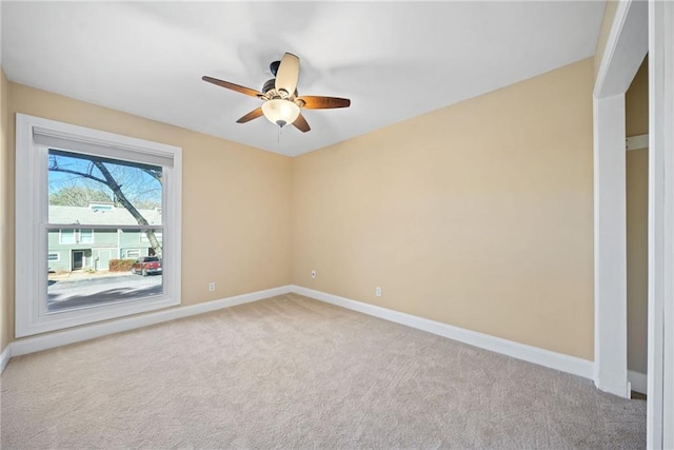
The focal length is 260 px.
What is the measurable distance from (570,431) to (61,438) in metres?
2.98

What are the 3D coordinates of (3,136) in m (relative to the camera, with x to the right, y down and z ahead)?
(-2.87, -0.76, 2.27)

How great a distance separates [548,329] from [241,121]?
338 centimetres

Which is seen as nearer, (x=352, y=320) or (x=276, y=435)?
(x=276, y=435)

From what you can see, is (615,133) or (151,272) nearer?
(615,133)

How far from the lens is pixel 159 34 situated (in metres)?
1.86

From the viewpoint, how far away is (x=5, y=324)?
2340mm

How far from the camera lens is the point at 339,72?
229 cm

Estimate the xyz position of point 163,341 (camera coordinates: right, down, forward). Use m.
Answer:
(-1.81, 1.22, 2.75)

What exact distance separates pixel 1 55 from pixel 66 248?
1722mm

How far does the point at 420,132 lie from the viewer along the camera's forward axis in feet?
10.2

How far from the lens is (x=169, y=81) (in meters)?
2.44

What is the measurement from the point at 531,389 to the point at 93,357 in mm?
3702

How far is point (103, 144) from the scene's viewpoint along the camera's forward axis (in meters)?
2.93

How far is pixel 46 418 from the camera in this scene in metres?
1.67

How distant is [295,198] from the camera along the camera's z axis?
4797mm

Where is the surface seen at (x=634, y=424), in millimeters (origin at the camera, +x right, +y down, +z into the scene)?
(1826, 1222, 1619)

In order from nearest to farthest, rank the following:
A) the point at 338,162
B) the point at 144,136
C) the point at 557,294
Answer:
the point at 557,294, the point at 144,136, the point at 338,162

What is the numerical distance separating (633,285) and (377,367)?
2.03m

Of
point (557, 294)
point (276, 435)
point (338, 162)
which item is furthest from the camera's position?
point (338, 162)

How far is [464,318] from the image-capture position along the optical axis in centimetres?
276

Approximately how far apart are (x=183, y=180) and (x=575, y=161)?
13.9 feet

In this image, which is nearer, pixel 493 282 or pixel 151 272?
pixel 493 282
